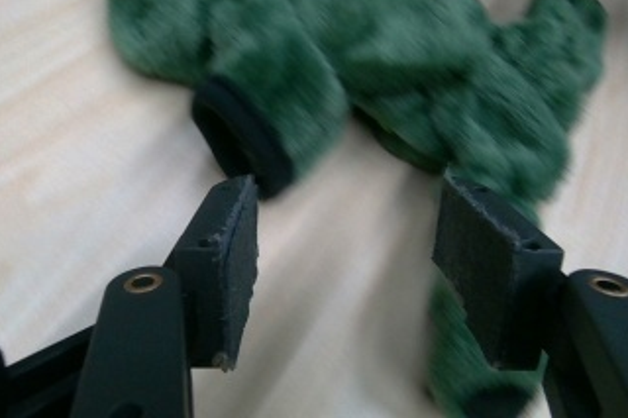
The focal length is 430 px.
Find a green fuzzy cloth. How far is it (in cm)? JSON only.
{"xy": [305, 32], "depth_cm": 14.7}
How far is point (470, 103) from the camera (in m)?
0.162
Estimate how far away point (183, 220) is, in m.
0.157
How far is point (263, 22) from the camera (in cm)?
14.4
